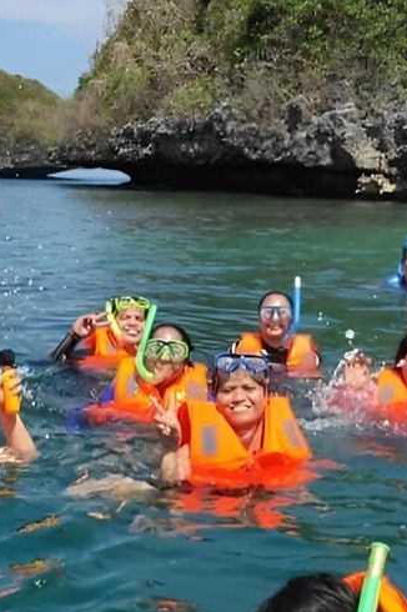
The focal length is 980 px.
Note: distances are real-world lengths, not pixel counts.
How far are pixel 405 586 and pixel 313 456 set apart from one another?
6.23 ft

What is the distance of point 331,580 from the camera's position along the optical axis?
2.90 metres

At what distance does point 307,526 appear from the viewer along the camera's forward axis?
16.8 ft

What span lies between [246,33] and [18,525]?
91.5ft

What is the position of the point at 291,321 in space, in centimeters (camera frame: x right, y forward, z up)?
(77, 869, -14)

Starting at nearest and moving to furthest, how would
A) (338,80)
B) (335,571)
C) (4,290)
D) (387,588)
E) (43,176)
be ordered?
(387,588) < (335,571) < (4,290) < (338,80) < (43,176)

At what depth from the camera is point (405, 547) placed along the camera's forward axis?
4908mm

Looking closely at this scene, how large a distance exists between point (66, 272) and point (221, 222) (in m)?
7.31

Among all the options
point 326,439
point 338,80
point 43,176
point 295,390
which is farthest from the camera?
point 43,176

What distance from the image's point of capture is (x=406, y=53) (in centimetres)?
2852

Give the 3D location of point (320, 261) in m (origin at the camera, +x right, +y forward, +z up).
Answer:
(1.88, 15.92, 0.72)

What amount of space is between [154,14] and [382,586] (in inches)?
1323

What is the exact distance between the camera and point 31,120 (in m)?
55.0

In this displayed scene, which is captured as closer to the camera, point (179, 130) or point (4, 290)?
point (4, 290)

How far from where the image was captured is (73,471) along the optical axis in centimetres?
594

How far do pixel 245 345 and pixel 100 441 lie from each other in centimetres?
208

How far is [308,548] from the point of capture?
485 cm

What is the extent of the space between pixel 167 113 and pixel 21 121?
25.6 metres

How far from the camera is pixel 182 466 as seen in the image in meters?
5.49

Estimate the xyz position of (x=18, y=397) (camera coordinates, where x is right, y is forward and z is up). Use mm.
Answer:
(-1046, 5536, -518)

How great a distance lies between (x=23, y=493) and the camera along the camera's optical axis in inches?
215
